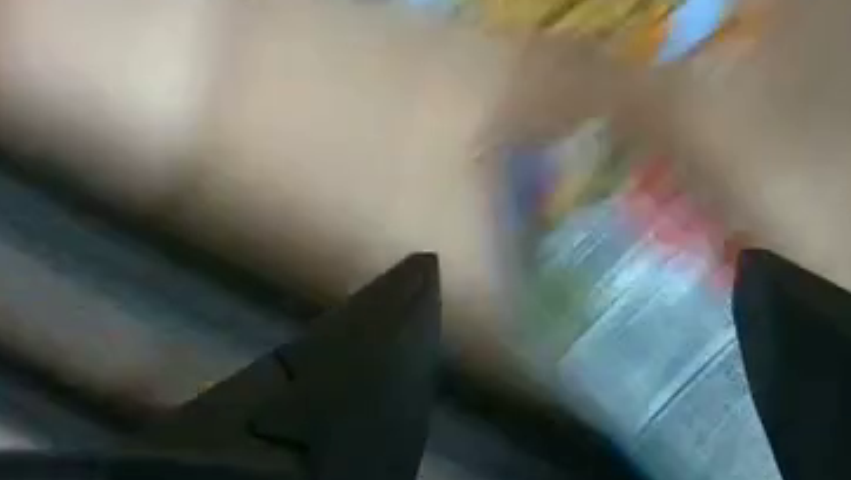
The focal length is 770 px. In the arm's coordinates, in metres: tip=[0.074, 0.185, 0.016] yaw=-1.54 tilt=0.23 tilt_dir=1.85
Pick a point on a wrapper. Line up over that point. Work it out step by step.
Wrapper: at (621, 271)
Going straight down, the gripper lands at: (629, 221)
Error right in the image ≈ 0.000 m
Error up in the image ≈ -0.010 m
Image right, in the arm's axes = (cos(yaw), sin(yaw)) = (cos(-1.54), sin(-1.54)) = (0.031, -1.000)
Image up, in the arm's axes = (-sin(yaw), cos(yaw)) = (1.000, 0.031)
Move = error right × image right + error up × image up = 0.000 × (0.031, -1.000) + (-0.010) × (1.000, 0.031) = (-0.010, 0.000) m
Target = tip + move = (0.074, 0.185) + (-0.010, 0.000) = (0.064, 0.185) m
Length of the move = √((-0.010)² + 0.000²) = 0.010 m
Lined up to begin with (within 0.02 m)? 0.010 < 0.02, so yes
